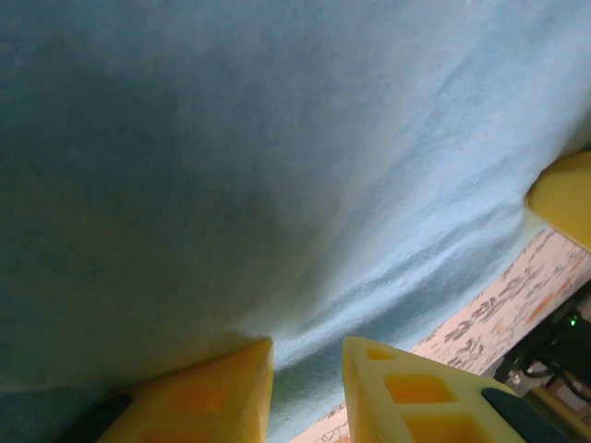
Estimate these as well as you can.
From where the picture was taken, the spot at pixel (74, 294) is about 0.054 m away.
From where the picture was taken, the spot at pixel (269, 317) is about 0.082 m away.
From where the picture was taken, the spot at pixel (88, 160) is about 0.047 m away.
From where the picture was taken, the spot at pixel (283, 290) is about 0.080 m away.
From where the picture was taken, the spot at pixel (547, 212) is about 0.128 m away.
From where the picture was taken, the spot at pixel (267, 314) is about 0.081 m away.
